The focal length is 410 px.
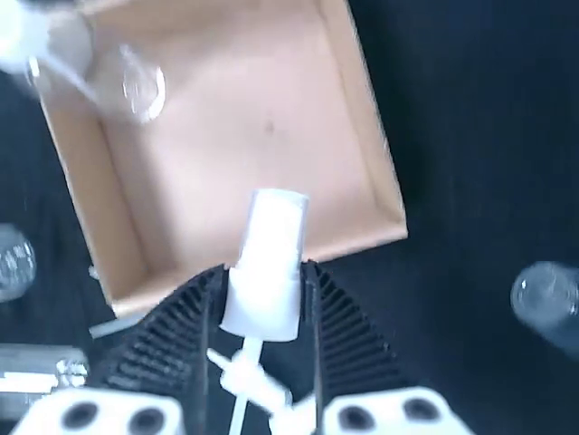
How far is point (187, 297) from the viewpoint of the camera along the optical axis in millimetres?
109

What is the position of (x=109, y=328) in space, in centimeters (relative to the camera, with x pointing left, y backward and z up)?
(11.5, -27.0, -7.6)

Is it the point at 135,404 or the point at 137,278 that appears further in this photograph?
the point at 137,278

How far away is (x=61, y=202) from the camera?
260mm

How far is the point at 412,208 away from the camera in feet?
0.825

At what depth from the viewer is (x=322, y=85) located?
23.6 centimetres

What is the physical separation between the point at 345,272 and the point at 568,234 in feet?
0.444

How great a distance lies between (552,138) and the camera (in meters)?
0.240

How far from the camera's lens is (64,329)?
0.271 m

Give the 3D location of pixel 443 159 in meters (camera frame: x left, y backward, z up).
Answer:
(-0.095, -0.246, 0.031)

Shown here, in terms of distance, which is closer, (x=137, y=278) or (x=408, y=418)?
(x=408, y=418)

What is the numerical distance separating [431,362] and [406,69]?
18.3 centimetres

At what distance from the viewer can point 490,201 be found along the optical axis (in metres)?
0.248

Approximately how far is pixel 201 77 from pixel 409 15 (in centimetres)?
12.4

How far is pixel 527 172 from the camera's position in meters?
0.244

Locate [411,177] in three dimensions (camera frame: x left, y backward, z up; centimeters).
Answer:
(-7.6, -24.8, 2.1)

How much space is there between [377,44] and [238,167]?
10.8 cm

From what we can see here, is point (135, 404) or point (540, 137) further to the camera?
point (540, 137)

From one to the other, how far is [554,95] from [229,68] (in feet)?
0.616

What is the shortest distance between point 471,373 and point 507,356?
0.025 metres

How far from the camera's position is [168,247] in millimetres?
259
